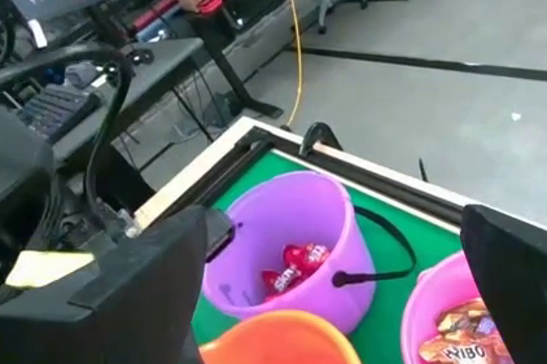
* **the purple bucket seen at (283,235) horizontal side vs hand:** left
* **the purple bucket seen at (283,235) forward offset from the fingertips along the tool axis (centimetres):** 37.2
